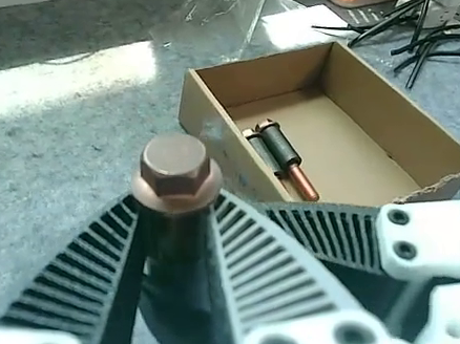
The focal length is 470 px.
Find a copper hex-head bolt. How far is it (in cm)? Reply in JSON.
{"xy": [176, 178], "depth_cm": 10.6}
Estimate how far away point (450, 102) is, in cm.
46.6
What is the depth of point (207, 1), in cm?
51.9
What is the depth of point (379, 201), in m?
0.349
